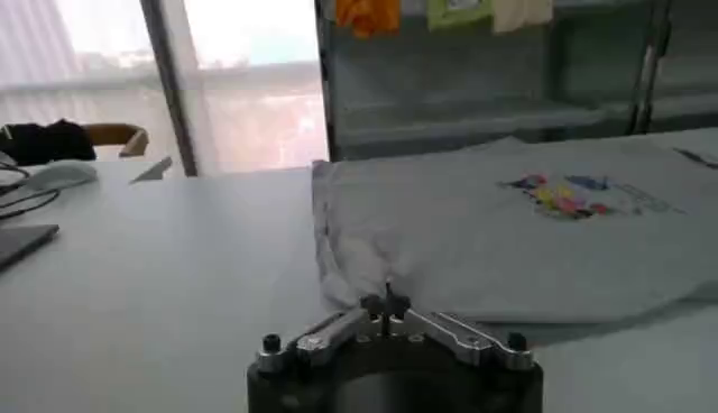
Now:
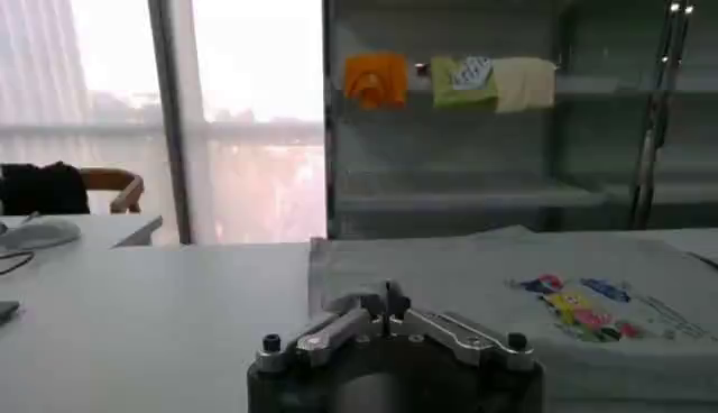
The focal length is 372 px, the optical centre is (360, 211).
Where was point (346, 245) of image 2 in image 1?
[347, 164]
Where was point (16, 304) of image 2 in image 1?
[55, 226]
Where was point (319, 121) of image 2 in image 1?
[314, 65]
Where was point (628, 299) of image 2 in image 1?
[606, 187]
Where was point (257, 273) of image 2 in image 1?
[264, 192]
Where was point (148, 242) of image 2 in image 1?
[160, 178]
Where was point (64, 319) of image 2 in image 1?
[99, 235]
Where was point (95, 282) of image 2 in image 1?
[119, 208]
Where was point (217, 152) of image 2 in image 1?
[215, 101]
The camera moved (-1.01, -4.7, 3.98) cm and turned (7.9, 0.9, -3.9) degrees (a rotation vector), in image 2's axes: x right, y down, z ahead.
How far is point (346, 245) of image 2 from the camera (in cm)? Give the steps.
Match in image 1: (347, 164)
Lens distortion: small
Without the rotation = (347, 164) rotated by (-7.9, -0.9, 3.9) degrees = (343, 215)
Disparity in y = 215 - 245 = -30 px
Pixels from centre = 215 - 211 = 4 px
Depth = (focal length × move down - pixels from centre × move ahead) / disparity = (372 × (-4.7) - 4 × 3.98) / (-30) = (-1748.4 - 15.92) / (-30) = -1764.32 / (-30) = 58.8 cm
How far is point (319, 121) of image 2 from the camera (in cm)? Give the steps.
Match in image 1: (314, 65)
Lens distortion: small
Without the rotation = (314, 65) rotated by (-7.9, -0.9, 3.9) degrees = (318, 118)
Disparity in y = 118 - 121 = -3 px, too small to triangulate
Depth ≈ 165.5 cm
